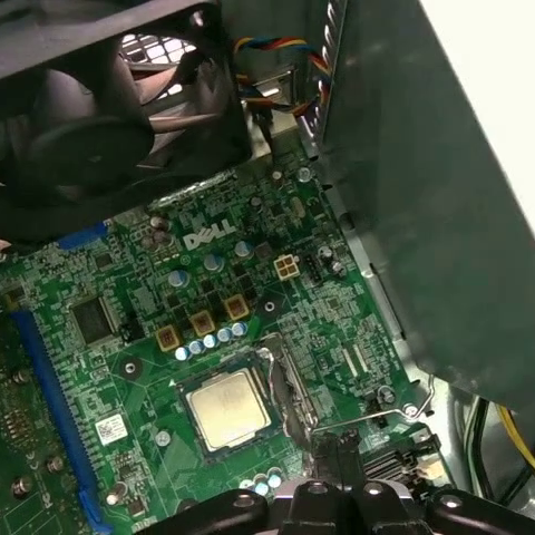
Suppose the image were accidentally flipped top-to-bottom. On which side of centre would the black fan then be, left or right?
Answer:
left
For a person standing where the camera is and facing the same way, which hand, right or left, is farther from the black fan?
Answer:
right
